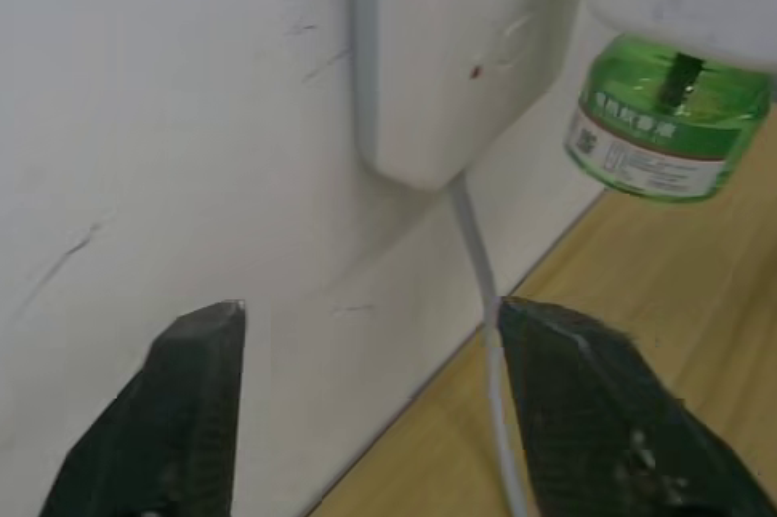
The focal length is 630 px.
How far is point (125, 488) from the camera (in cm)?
6.2
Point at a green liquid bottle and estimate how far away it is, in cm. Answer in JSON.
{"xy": [670, 116], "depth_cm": 15.6}
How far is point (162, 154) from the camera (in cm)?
14.3
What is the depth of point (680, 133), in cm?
15.6
